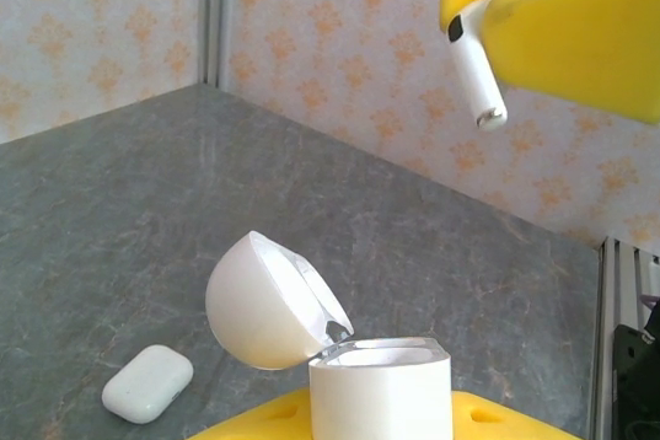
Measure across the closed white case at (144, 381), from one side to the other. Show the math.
Physical size ≈ 4.5 cm
Edge pixels: (126, 363), (168, 405)
Size in the image = √((168 - 126)² + (405 - 363)²) = 59 px
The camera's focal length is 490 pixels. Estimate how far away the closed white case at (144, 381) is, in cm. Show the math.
Distance = focal length × physical size / size in the image = 490 × 4.5 / 59 = 37.4 cm
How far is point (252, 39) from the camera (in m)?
0.81
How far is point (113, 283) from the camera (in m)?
0.43
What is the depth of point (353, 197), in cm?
65.0
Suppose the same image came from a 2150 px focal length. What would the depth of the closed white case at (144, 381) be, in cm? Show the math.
Distance = focal length × physical size / size in the image = 2150 × 4.5 / 59 = 164.0 cm
